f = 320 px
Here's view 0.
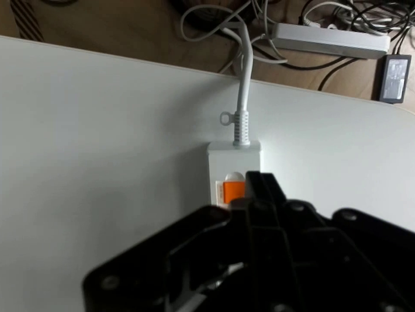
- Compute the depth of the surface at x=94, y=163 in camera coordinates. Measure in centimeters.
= 33
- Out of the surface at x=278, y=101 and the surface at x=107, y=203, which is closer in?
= surface at x=278, y=101
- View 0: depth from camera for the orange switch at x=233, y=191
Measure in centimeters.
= 28
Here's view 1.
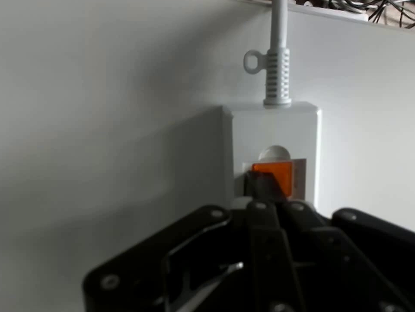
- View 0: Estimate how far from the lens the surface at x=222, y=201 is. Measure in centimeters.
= 28
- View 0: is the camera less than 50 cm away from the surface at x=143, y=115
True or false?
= True.
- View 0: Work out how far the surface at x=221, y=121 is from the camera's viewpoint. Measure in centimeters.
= 28
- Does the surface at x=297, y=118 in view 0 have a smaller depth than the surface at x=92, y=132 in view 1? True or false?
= False.
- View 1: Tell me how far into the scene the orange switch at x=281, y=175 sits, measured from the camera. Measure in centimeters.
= 17
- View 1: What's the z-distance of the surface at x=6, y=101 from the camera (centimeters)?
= 19
